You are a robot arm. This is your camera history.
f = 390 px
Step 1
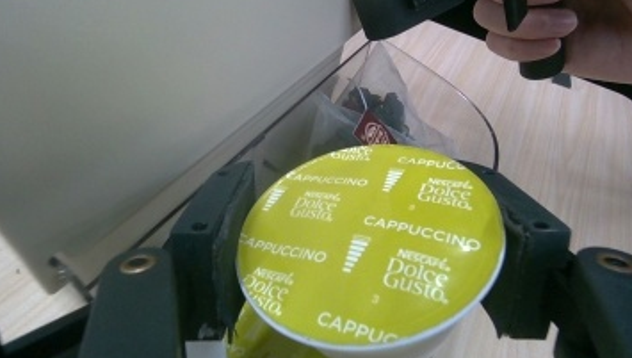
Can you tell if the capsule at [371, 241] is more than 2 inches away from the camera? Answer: yes
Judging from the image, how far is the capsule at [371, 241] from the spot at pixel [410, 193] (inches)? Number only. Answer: 0.6
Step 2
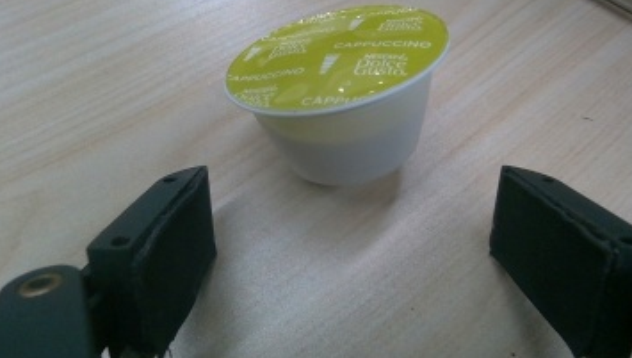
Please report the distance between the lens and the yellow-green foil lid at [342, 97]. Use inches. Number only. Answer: 3.1
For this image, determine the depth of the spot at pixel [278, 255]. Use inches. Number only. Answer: 4.2
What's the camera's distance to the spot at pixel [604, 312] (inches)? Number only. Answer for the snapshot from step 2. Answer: 2.4
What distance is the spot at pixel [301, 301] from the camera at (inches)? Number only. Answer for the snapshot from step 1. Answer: 2.7
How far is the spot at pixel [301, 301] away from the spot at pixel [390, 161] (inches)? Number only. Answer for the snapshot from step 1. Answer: 1.6
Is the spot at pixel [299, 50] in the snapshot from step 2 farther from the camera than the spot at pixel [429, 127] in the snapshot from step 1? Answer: no
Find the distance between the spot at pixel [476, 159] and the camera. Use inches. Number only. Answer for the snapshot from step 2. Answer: 4.7
